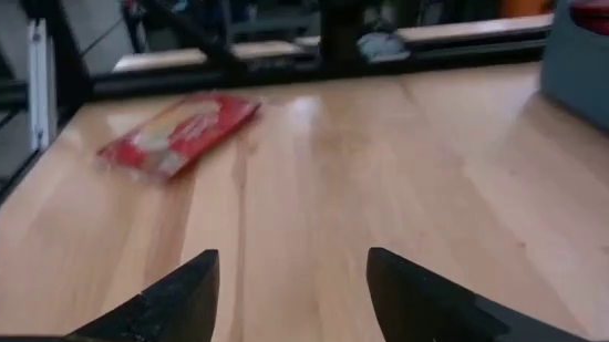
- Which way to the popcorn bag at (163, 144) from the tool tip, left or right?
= left
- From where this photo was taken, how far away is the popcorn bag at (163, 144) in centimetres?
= 35.1
